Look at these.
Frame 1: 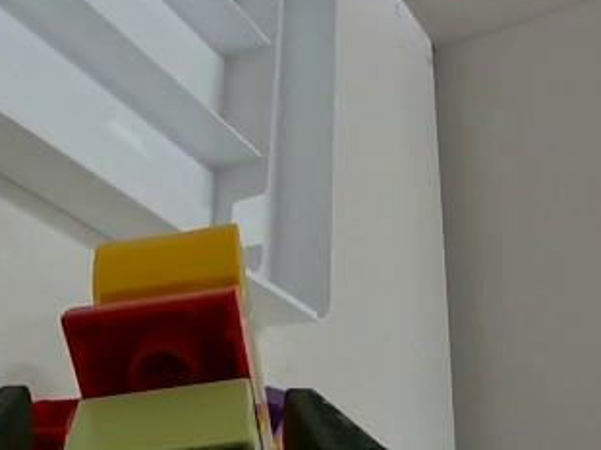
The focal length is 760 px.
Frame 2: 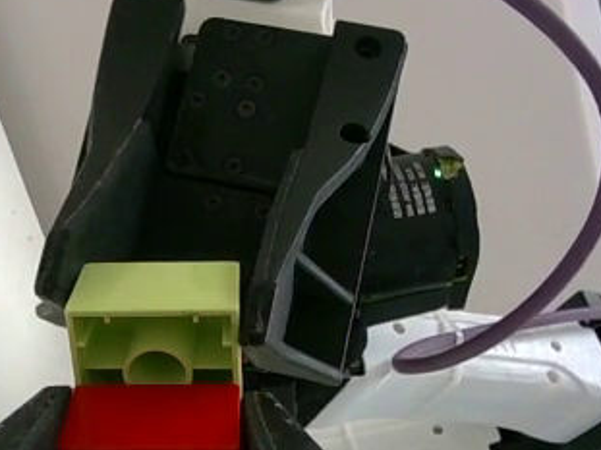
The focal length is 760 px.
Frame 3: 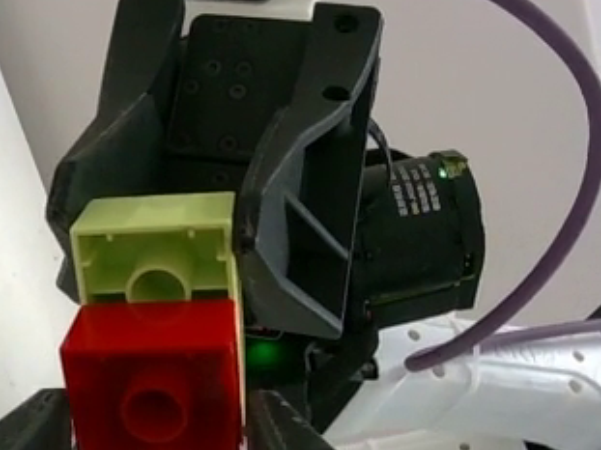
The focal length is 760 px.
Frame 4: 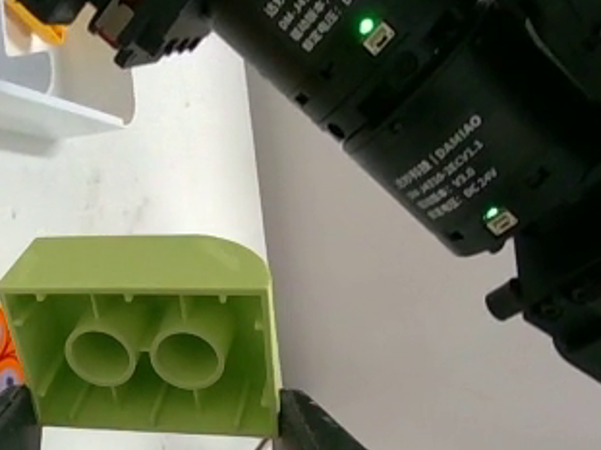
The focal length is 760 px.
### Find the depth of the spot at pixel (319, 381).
32.3 in

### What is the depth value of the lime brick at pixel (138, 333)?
4.9 in

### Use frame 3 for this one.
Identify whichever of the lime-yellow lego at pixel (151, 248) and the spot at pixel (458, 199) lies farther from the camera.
The spot at pixel (458, 199)

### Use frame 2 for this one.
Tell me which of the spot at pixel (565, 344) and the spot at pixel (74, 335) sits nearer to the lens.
The spot at pixel (74, 335)

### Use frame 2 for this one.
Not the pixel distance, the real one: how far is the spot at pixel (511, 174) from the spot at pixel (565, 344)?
15.2 in

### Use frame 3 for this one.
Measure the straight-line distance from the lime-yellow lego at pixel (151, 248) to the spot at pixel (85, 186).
0.9 in

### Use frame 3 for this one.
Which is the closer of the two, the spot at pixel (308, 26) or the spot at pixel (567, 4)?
The spot at pixel (308, 26)

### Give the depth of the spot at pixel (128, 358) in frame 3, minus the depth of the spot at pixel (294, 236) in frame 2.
-1.2 in

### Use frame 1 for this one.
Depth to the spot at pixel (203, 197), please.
17.3 in

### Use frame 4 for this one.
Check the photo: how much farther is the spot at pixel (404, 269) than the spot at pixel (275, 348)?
26.2 in

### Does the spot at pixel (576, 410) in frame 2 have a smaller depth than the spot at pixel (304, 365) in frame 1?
Yes

